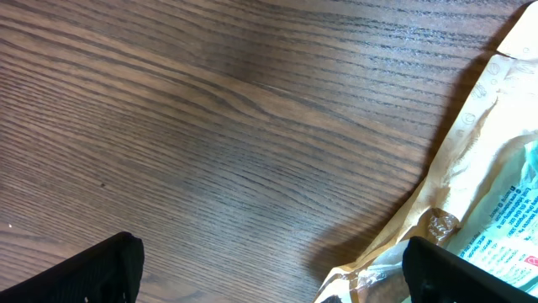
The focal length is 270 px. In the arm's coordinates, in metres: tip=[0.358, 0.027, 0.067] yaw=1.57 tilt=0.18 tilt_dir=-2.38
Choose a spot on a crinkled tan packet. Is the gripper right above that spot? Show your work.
Crinkled tan packet: pixel (496, 123)
Going straight down, the gripper lands at: (284, 169)
Error right in the picture ≈ 0.107 m
Error up in the picture ≈ 0.034 m
Picture right, in the arm's axes = (cos(yaw), sin(yaw)) = (cos(1.57), sin(1.57)) = (0.001, 1.000)
Picture up, in the arm's axes = (-sin(yaw), cos(yaw)) = (-1.000, 0.001)
Move = error right × picture right + error up × picture up = 0.107 × (0.001, 1.000) + 0.034 × (-1.000, 0.001) = (-0.034, 0.107) m
Goal = tip + move = (0.358, 0.027) + (-0.034, 0.107) = (0.324, 0.134) m
Length of the move = √((-0.034)² + 0.107²) = 0.112 m
Lined up (within 0.02 m)? 0.112 ≥ 0.02, so no
